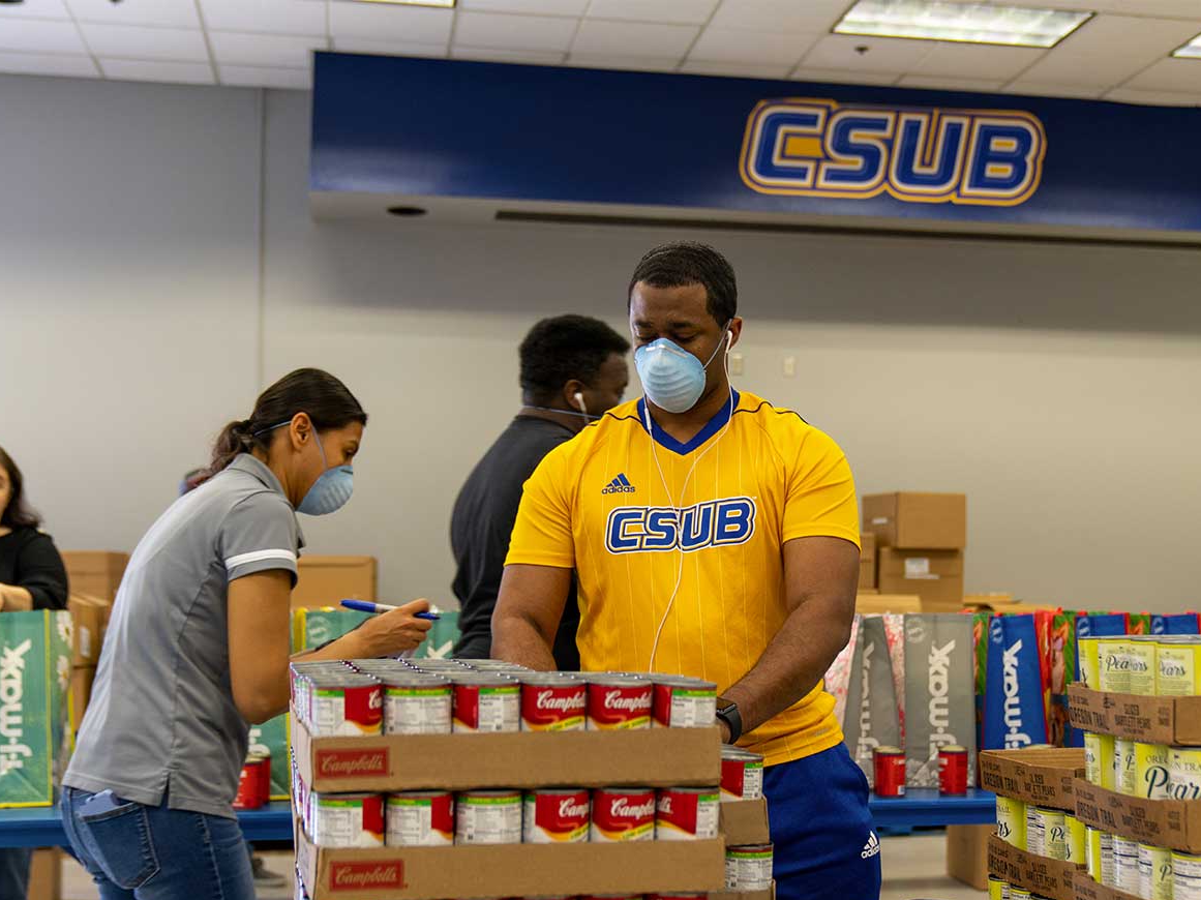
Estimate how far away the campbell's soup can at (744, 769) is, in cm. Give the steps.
Opposite edges: (741, 748), (741, 798)
Physical size ≈ 6.2 cm
Size in pixels = 798 - 748 = 50 px
Focal length ≈ 1500 px
Depth = focal length · physical size / size in pixels = 1500 · 6.2 / 50 = 186.0 cm
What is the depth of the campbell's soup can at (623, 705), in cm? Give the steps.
Opposite edges: (587, 701), (653, 701)
Physical size ≈ 7.1 cm
Size in pixels = 653 - 587 = 66 px
Depth = focal length · physical size / size in pixels = 1500 · 7.1 / 66 = 161.4 cm
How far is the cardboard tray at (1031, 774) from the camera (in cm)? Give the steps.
Opposite edges: (978, 770), (1083, 776)
Physical size ≈ 15.3 cm
Size in pixels = √((1083 - 978)² + (776 - 770)²) = 105 px
Depth = focal length · physical size / size in pixels = 1500 · 15.3 / 105 = 218.6 cm
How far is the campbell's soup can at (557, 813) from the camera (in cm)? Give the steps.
Opposite edges: (522, 816), (590, 816)
Physical size ≈ 7.1 cm
Size in pixels = 590 - 522 = 68 px
Depth = focal length · physical size / size in pixels = 1500 · 7.1 / 68 = 156.6 cm
